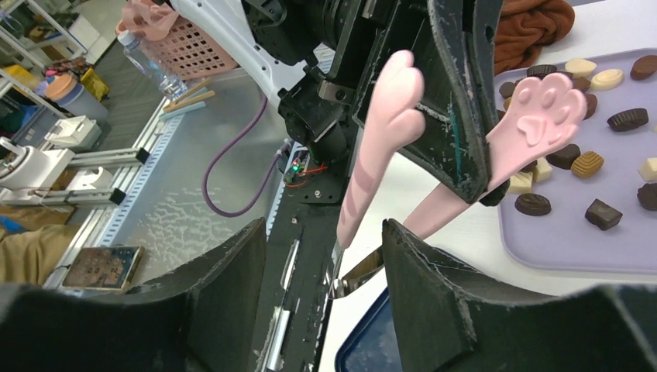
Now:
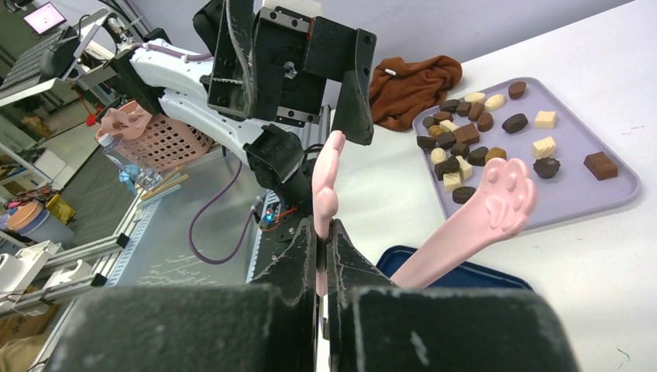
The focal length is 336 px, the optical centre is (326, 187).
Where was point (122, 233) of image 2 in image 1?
[142, 147]
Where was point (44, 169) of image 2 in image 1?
[79, 37]
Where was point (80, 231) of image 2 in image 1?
[113, 110]
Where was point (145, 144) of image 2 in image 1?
[169, 48]
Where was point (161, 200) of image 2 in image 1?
[184, 115]
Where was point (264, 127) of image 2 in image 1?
[307, 69]
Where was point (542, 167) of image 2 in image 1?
[652, 195]
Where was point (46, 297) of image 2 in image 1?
[70, 200]
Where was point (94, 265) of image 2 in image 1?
[115, 175]
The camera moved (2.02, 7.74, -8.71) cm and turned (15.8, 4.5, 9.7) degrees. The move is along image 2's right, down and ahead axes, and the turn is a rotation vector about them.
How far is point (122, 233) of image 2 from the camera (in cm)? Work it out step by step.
Match in image 1: (142, 147)
Lens distortion: small
With the camera's turn undone = (142, 147) rotated by (-15.8, -4.5, -9.7) degrees = (106, 277)
Parallax in y = 277 - 233 = 44 px
Pixels from centre = 277 - 187 = 90 px
Depth = (focal length * move down - pixels from centre * move ahead) / parallax = (336 * 7.74 - 90 * (-8.71)) / 44 = (2600.64 - (-783.9)) / 44 = 3384.54 / 44 = 76.9 cm
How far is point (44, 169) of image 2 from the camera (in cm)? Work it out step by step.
Match in image 1: (79, 37)
Lens distortion: small
With the camera's turn undone = (79, 37) rotated by (-15.8, -4.5, -9.7) degrees = (40, 176)
Parallax in y = 176 - 169 = 7 px, too small to triangulate
Estimated depth ~ 378.2 cm
